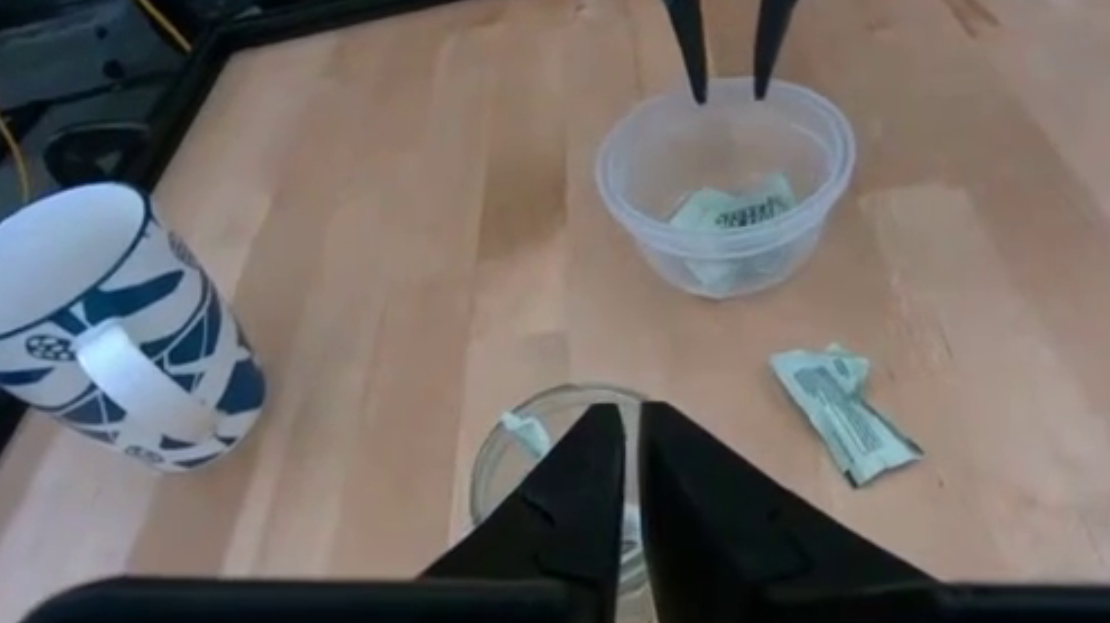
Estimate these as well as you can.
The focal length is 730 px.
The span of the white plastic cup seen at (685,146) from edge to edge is 0.103 m.
